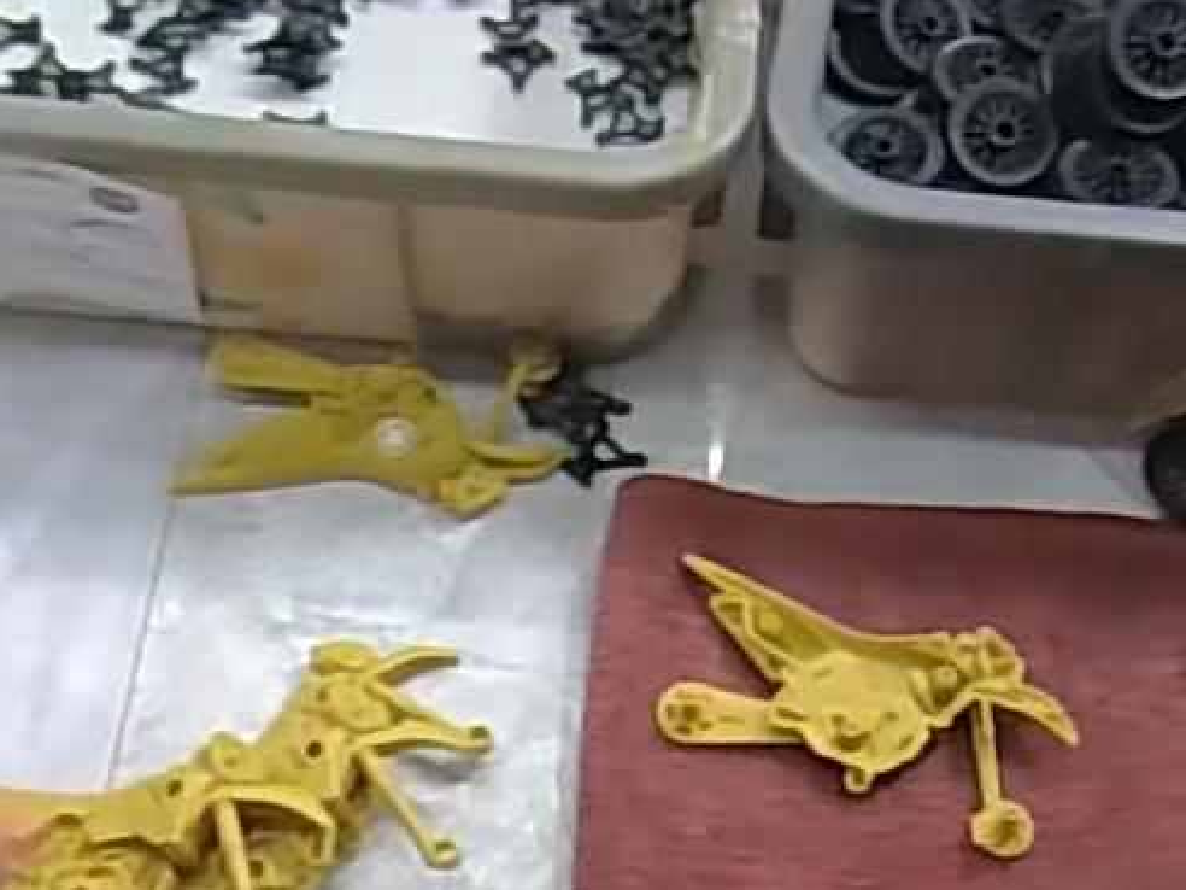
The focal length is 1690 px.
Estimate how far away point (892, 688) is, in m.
0.432
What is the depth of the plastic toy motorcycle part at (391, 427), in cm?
48.5
